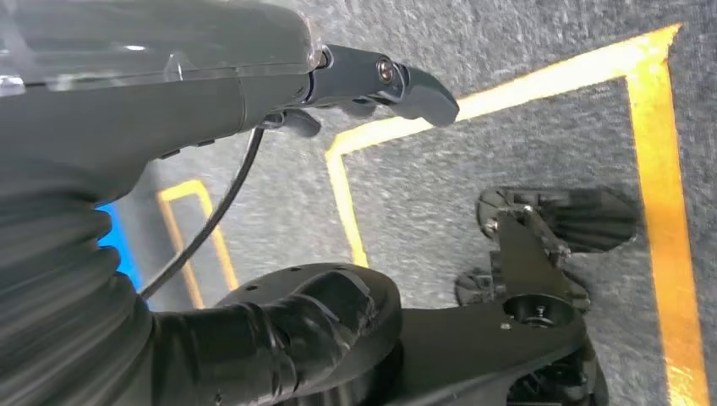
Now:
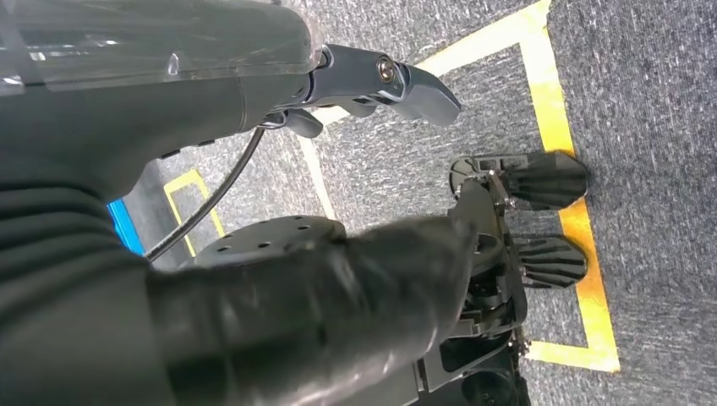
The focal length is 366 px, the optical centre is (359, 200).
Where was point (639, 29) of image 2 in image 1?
out of view
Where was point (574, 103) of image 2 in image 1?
[692, 152]
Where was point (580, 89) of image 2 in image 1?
[703, 136]
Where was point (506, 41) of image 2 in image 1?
[607, 73]
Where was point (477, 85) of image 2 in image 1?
[562, 120]
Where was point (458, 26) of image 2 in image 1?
[546, 51]
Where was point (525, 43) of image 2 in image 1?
[633, 77]
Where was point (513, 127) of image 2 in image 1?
[604, 172]
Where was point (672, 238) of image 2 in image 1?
out of view
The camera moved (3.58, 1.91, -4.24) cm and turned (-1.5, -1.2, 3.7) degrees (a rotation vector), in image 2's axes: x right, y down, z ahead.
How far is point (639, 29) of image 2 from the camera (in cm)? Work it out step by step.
Same point in image 1: out of view, so can't triangulate
Estimated depth ~ 18.6 cm
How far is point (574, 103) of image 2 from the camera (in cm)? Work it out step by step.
Same point in image 1: (692, 152)
Lens distortion: small
Without the rotation = (692, 152) rotated by (1.5, 1.2, -3.7) degrees = (704, 119)
Parallax in x = 704 - 574 = 130 px
Pixels from centre = 704 - 359 = 345 px
Depth = (focal length * move right - pixels from centre * move ahead) / parallax = (366 * 3.58 - 345 * (-4.24)) / 130 = (1310.28 - (-1462.8)) / 130 = 2773.08 / 130 = 21.3 cm
